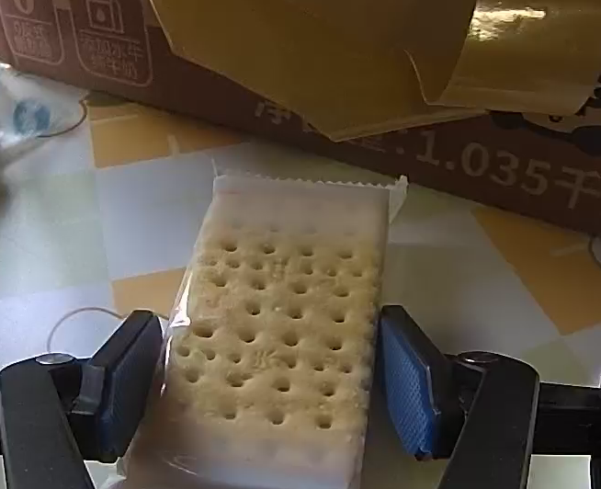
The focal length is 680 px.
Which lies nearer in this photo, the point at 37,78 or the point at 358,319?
the point at 358,319

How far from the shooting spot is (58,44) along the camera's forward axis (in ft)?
0.815

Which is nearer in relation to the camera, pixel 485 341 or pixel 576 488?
pixel 576 488

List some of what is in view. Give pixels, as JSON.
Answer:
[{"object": "clear wrapper", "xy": [277, 335]}]

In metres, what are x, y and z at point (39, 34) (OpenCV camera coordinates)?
(-0.105, -0.082, 0.250)

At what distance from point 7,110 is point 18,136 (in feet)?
0.034

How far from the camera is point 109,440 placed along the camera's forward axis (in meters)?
0.094

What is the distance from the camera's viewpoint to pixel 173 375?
0.129m

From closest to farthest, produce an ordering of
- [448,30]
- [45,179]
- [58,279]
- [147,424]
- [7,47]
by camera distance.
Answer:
1. [147,424]
2. [448,30]
3. [58,279]
4. [45,179]
5. [7,47]

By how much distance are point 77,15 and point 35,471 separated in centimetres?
20.4

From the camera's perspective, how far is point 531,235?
0.654ft

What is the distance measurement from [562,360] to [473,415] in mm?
97

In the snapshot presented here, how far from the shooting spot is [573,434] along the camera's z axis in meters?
0.090

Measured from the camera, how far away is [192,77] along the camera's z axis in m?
0.227

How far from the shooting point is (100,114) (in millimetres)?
249

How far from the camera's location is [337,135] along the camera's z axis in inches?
5.49

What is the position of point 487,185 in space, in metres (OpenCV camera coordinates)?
(0.056, -0.017, 0.200)

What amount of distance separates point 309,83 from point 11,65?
18.9 centimetres
